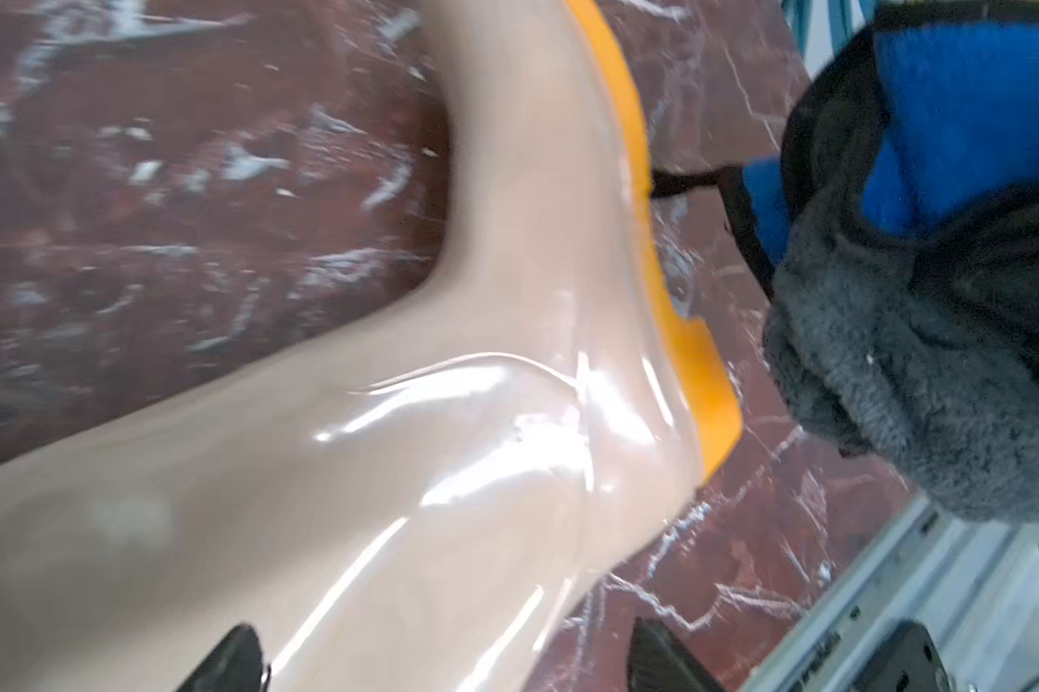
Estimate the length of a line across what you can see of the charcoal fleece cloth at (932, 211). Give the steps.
True size ≈ 12.6 cm
Endpoints: (912, 21), (964, 516)
Size in the image = √((964 − 912)² + (516 − 21)²) = 498 px
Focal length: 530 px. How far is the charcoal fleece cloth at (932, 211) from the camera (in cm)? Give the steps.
Depth = focal length × true size ÷ size in the image = 530 × 12.6 ÷ 498 = 13.4 cm
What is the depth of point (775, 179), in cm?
19.1
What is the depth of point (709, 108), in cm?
36.4
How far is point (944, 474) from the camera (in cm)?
14.2
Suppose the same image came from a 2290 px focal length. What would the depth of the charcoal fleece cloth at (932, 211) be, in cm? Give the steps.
Depth = focal length × true size ÷ size in the image = 2290 × 12.6 ÷ 498 = 57.9 cm
